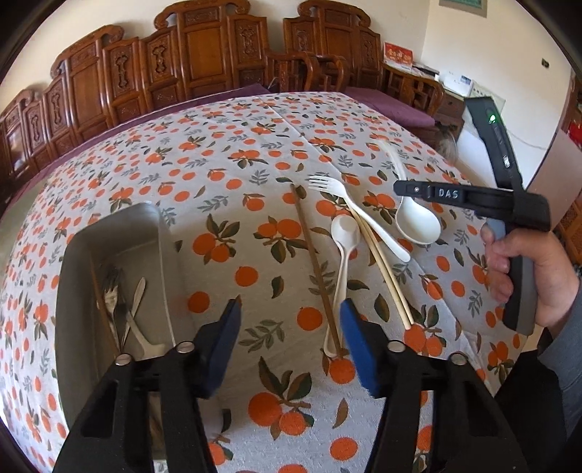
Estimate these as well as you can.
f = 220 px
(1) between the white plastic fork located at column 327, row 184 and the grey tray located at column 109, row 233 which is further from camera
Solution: the white plastic fork
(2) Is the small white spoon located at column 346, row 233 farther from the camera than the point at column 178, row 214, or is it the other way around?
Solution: the point at column 178, row 214
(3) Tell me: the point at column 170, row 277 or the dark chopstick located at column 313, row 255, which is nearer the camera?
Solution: the point at column 170, row 277
